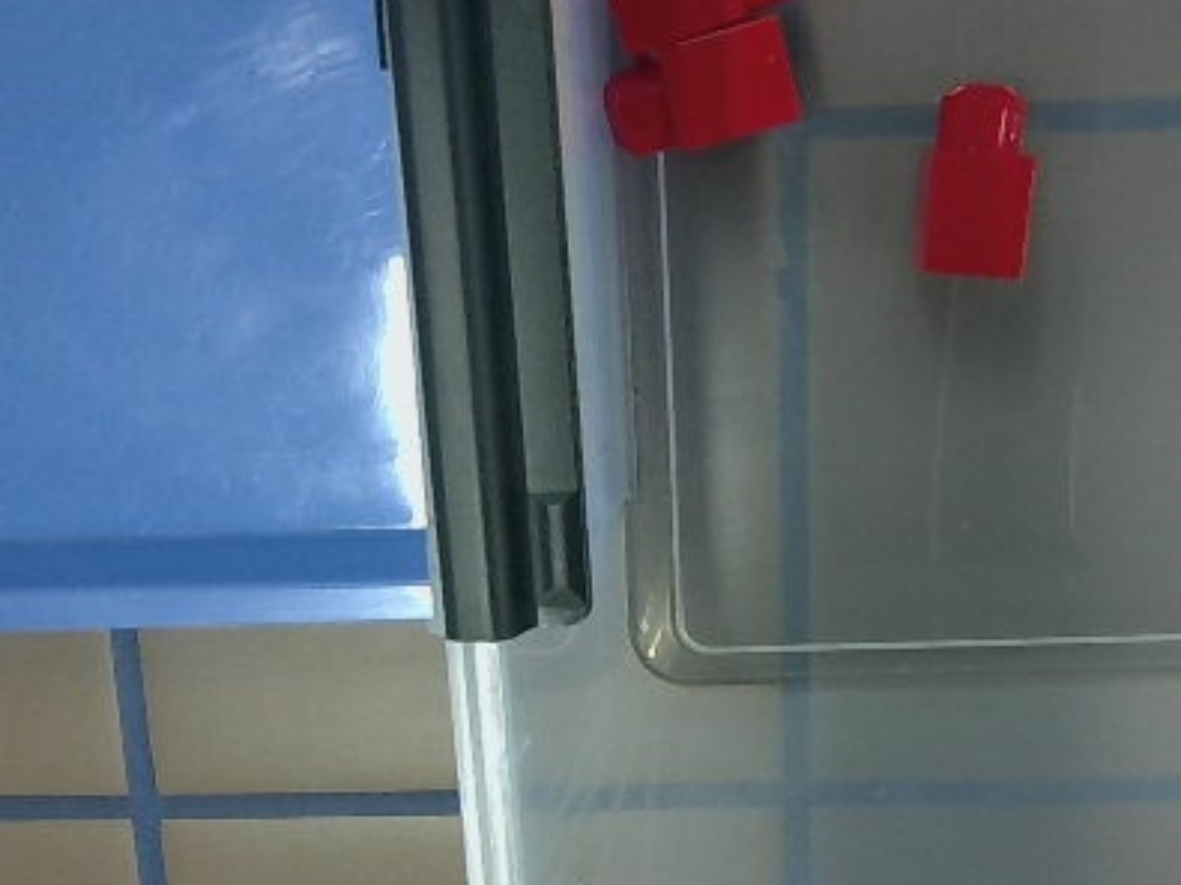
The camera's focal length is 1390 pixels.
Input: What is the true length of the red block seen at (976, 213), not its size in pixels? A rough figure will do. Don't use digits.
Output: two inches
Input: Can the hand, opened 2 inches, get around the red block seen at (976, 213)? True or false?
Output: true
